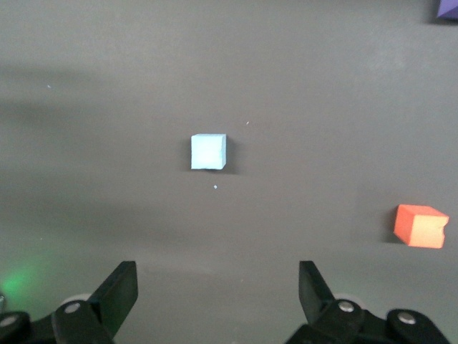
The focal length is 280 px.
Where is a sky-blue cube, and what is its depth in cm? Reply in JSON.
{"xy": [207, 146], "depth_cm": 50.8}
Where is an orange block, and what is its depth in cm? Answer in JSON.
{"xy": [418, 226], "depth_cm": 50.2}
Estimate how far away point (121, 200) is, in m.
0.609
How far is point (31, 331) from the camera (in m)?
0.102
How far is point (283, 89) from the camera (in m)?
0.535
